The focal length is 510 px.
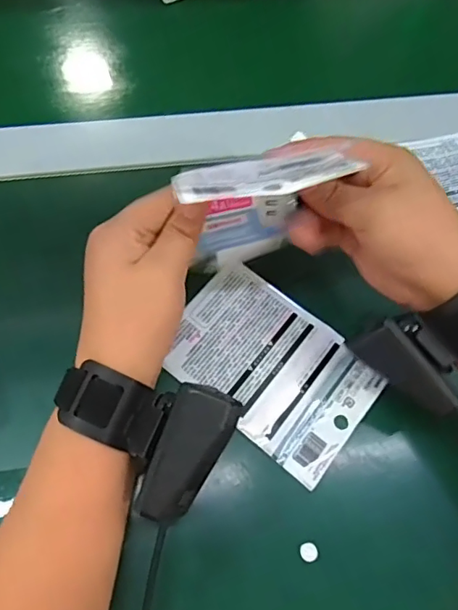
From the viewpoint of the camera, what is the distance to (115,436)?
25.7 centimetres

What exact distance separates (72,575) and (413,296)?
23.2 centimetres

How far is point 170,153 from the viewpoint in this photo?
0.42 metres

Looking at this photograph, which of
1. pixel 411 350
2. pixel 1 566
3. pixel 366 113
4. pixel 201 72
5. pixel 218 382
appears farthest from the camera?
pixel 201 72

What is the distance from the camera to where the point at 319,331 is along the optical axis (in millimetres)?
370

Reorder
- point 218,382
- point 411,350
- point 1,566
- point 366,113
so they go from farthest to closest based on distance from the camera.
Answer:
point 366,113 → point 218,382 → point 411,350 → point 1,566

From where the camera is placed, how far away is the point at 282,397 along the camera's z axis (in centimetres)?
34.7

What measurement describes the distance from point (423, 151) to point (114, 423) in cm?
35.4

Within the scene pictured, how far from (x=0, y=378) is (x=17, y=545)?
121mm

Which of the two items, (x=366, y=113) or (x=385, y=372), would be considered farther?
(x=366, y=113)

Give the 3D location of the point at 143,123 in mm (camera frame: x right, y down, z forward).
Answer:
(-72, -152, 422)

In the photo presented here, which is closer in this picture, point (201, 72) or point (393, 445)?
point (393, 445)

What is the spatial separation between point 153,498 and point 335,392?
0.15 m

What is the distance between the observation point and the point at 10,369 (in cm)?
33.3

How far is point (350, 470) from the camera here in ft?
1.11

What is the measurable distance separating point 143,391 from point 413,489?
195 millimetres

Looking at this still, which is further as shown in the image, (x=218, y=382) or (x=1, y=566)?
(x=218, y=382)

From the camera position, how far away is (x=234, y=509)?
318 millimetres

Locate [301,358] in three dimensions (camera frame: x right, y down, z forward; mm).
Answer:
(50, 37, 360)

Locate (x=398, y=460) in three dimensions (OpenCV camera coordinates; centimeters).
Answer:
(10.9, 10.1, 34.7)

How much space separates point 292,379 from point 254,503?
0.270 ft

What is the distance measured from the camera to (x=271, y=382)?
35.2cm

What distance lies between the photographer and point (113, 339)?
10.48 inches
